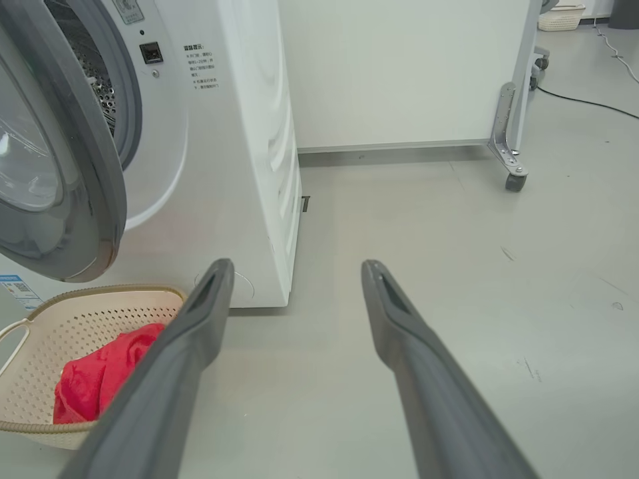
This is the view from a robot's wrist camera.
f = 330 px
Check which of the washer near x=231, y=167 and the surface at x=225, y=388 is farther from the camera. The surface at x=225, y=388
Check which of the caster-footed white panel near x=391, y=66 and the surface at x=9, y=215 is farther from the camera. The caster-footed white panel near x=391, y=66
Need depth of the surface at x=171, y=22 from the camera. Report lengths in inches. 11.8 in
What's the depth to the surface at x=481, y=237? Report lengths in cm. 75.1 cm
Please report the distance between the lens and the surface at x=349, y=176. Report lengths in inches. 39.1 in
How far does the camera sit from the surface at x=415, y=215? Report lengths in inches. 32.5 in
